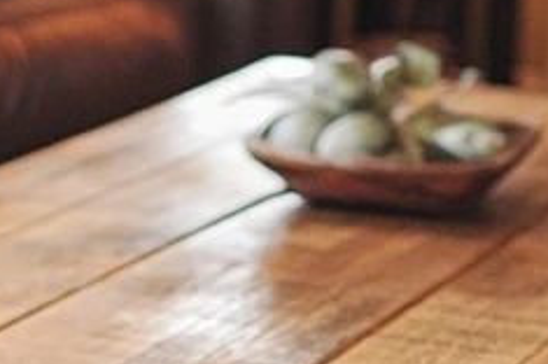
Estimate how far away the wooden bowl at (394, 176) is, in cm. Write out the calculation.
Opposite edges: (250, 157), (538, 142)
Real size ≈ 28.0 cm
Size in the image = √((538 - 250)² + (157 - 142)²) = 288 px
Focal length ≈ 2390 px
Distance from the camera = focal length × real size / size in the image = 2390 × 28.0 / 288 = 232.4 cm
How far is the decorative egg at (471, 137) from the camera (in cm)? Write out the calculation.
Opposite edges: (425, 138), (508, 143)
Real size ≈ 8.2 cm
Size in the image = √((508 - 425)² + (143 - 138)²) = 83 px
Distance from the camera = focal length × real size / size in the image = 2390 × 8.2 / 83 = 236.1 cm
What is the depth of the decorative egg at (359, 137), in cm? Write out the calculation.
Opposite edges: (315, 150), (394, 136)
Real size ≈ 7.8 cm
Size in the image = √((394 - 315)² + (150 - 136)²) = 80 px
Distance from the camera = focal length × real size / size in the image = 2390 × 7.8 / 80 = 233.0 cm
